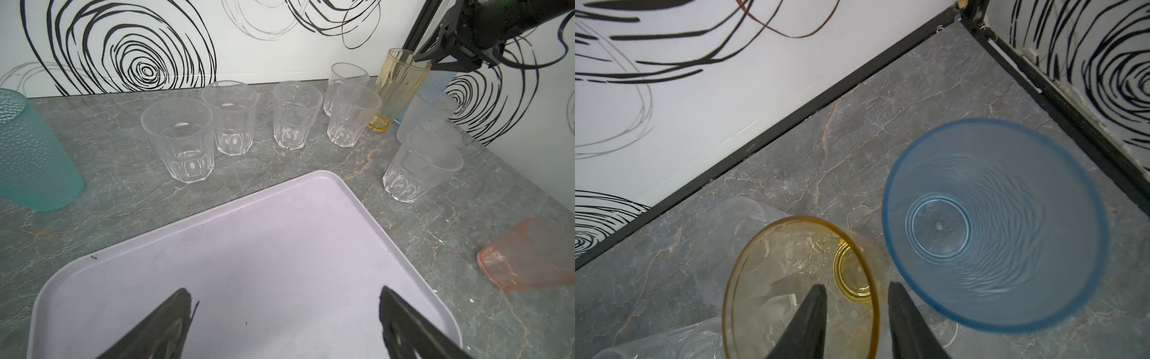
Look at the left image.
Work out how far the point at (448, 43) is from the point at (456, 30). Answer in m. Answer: 0.021
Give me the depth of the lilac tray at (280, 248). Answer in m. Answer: 0.266
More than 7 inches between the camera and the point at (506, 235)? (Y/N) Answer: Y
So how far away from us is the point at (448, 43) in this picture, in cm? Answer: 30.5
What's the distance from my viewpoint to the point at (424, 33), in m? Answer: 0.625
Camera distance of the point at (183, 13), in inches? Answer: 16.1
